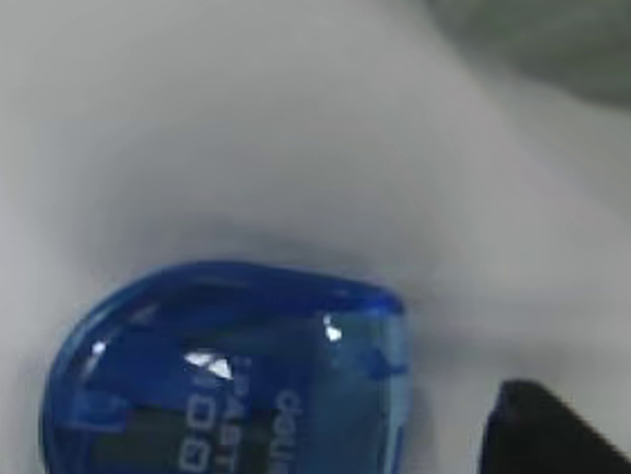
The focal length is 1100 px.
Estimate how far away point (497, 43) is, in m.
0.138
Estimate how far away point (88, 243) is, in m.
0.139
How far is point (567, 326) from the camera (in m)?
0.137
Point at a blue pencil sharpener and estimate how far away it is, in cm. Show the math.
Position in the image: (234, 434)
Opposite edges: (41, 401), (403, 455)
Size in pixels = sqrt((403 - 41)**2 + (455 - 401)**2) = 366 px
Real size ~ 4.1 cm
Depth = focal length * real size / size in pixels = 1100 * 4.1 / 366 = 12.3 cm
